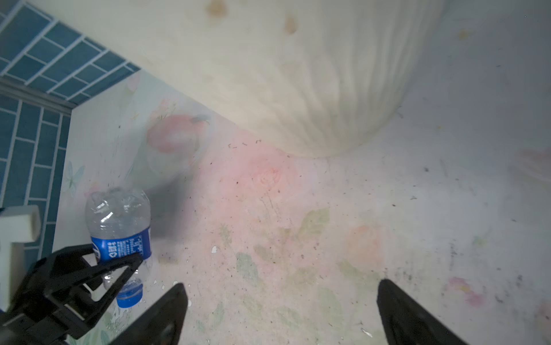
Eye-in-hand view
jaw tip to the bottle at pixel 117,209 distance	9.4 inches
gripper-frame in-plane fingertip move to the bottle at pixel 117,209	left by 7.7 inches, down by 1.8 inches
